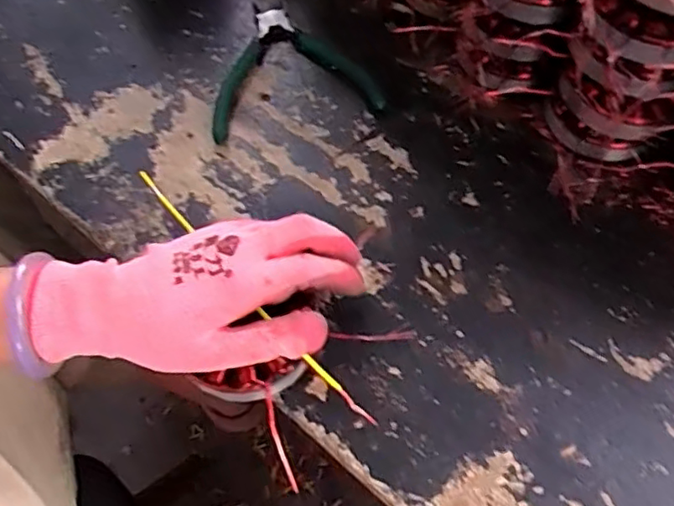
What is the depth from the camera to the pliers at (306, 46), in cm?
50.5
